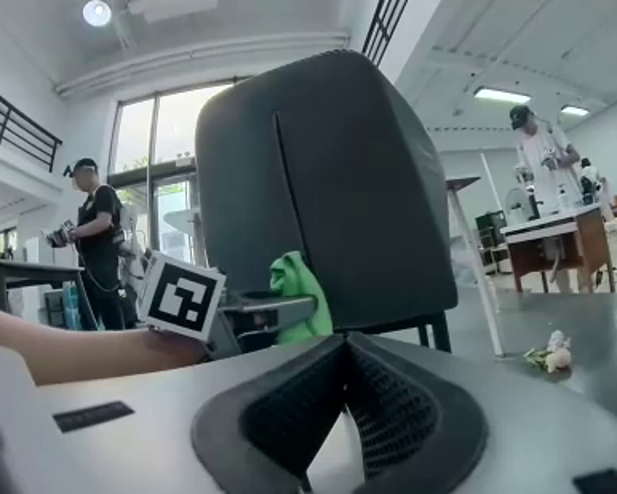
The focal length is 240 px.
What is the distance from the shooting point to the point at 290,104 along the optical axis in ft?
1.03

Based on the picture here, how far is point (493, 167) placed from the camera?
13.229 ft

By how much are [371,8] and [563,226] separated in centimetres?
395.6

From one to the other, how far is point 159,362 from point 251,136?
0.31m

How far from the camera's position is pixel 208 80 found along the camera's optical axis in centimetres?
411.5

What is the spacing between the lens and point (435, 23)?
4.664 feet

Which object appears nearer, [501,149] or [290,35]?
[290,35]

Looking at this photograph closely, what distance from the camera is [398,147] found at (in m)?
0.29

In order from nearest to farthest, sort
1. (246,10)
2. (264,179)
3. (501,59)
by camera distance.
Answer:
(264,179) → (501,59) → (246,10)

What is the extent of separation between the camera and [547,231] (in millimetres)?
1055

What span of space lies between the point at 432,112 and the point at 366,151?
4.21m

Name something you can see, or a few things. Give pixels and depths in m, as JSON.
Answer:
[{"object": "cloth", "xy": [317, 322], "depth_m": 0.312}]

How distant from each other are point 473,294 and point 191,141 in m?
4.95

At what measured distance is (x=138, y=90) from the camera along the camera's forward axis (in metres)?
3.86

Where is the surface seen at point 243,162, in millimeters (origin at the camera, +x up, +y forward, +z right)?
(126, 353, -101)

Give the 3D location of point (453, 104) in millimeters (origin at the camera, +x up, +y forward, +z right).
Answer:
(2326, 3113, 2348)

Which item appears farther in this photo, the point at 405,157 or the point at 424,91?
the point at 424,91

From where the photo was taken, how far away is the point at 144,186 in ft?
13.00
